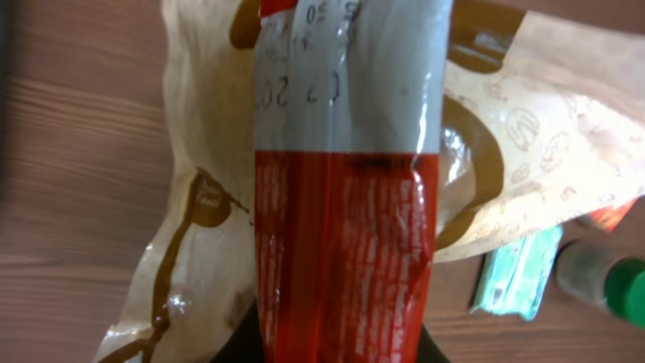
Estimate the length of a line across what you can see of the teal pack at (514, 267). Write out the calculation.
Actual size ~ 7.5 cm
Opposite edges: (486, 259), (548, 278)
Apparent size = sqrt((548 - 486)**2 + (278 - 259)**2) = 65 px
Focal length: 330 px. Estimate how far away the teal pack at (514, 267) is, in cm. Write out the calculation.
Distance = focal length * actual size / apparent size = 330 * 7.5 / 65 = 38.1 cm
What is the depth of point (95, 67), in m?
0.30
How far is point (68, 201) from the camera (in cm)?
30.7
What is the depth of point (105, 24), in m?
0.29
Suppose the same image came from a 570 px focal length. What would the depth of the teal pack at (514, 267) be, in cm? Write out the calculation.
Distance = focal length * actual size / apparent size = 570 * 7.5 / 65 = 65.8 cm
